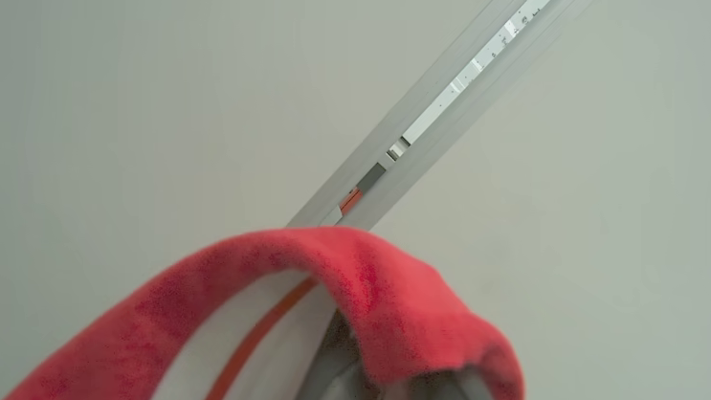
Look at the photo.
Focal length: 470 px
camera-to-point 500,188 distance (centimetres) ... 62.0
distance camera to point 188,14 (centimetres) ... 51.0
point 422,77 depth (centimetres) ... 56.9
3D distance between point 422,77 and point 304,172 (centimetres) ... 18.1
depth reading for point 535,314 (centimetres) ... 69.0
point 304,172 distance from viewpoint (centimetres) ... 58.4
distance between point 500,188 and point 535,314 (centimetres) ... 21.7
